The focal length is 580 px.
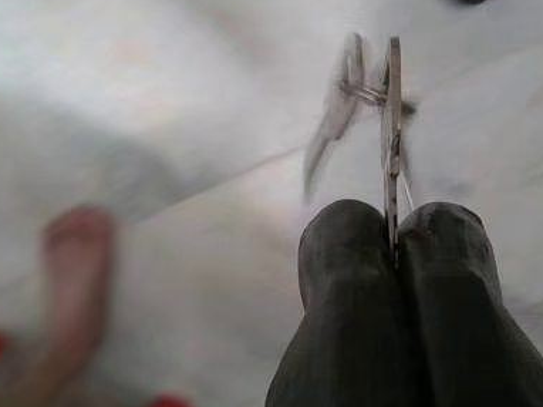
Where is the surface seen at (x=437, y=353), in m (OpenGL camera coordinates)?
(0.018, -0.016, -0.059)

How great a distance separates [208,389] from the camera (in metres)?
0.86

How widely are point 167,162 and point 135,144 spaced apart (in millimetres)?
39

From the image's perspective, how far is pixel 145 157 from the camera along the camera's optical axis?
66.5cm

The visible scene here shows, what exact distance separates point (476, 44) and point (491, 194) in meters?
0.17

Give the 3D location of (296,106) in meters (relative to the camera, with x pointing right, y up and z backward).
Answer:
(0.027, 0.101, -0.605)

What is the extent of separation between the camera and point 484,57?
555mm

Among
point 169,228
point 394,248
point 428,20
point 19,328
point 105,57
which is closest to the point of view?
point 394,248

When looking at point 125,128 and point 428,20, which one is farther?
point 125,128

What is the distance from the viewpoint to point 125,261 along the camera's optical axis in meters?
0.76

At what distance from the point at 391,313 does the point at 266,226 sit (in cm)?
61.9

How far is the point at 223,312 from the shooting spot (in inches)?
30.62

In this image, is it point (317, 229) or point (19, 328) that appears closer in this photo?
point (317, 229)

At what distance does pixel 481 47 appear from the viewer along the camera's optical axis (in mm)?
551

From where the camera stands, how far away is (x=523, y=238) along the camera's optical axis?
64.1cm

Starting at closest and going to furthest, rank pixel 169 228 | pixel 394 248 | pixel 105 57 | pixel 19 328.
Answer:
1. pixel 394 248
2. pixel 105 57
3. pixel 169 228
4. pixel 19 328

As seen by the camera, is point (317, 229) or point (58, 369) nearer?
point (317, 229)

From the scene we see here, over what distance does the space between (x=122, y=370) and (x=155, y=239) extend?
0.838 ft

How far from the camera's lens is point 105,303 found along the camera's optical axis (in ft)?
2.60

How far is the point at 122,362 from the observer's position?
2.813 feet

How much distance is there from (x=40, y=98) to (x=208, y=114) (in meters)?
0.18

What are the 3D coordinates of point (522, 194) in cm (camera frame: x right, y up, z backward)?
(28.1, 1.0, -61.6)

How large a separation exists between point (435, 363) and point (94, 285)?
2.437ft
